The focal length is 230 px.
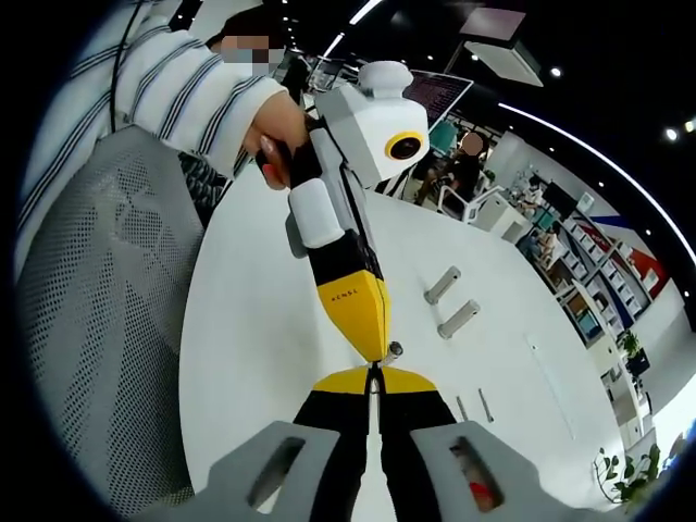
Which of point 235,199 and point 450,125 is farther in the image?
point 450,125

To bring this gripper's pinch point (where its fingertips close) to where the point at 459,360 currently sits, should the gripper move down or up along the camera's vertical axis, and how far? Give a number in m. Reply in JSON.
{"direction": "down", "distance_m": 0.066}

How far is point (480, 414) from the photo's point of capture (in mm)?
215

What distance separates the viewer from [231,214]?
284 millimetres

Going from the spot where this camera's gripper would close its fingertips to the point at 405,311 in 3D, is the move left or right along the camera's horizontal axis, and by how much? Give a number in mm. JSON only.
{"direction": "right", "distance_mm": 50}

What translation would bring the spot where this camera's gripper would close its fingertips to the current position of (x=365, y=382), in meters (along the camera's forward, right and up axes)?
(-0.034, -0.003, 0.011)

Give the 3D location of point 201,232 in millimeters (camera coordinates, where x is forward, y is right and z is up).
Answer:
(244, -213, 43)

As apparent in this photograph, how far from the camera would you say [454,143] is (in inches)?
62.28

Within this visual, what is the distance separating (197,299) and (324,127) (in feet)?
0.627

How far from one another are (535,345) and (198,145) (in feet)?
2.092

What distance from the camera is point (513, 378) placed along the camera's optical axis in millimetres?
286

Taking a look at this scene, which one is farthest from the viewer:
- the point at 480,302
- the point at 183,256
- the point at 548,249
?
the point at 548,249

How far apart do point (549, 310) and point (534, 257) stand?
3.601 meters

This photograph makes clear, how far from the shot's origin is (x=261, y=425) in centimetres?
13.2

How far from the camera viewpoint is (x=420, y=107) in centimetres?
12.1

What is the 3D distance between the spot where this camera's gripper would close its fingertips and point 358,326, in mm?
39

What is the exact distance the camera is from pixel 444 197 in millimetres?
2041

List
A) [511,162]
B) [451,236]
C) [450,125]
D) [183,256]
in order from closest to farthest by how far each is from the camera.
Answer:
[183,256] → [451,236] → [450,125] → [511,162]

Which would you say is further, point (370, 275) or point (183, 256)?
point (183, 256)

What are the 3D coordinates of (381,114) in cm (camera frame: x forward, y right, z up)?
(11.5, 1.0, 8.9)

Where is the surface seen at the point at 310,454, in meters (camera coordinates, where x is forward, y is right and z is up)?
(0.043, -0.014, -0.048)

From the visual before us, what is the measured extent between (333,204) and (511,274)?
2.306 feet

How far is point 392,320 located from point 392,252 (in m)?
0.144

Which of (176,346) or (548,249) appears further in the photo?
(548,249)

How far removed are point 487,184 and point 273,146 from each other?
3902mm

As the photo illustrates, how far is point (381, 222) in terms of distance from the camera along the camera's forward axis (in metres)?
0.455

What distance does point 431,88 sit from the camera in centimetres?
54.3
